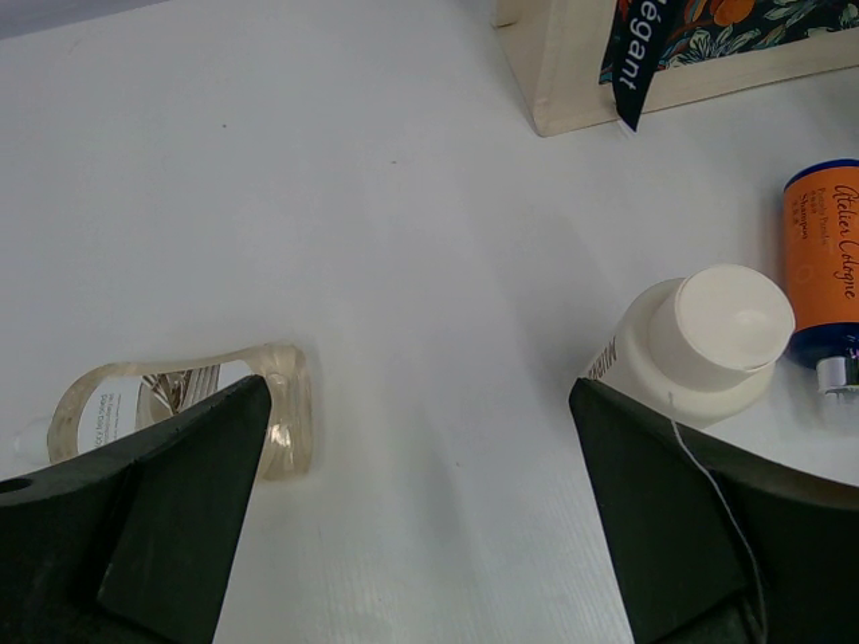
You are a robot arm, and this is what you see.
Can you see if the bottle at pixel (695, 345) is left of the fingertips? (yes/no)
No
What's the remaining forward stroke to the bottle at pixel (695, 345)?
1.8 inches
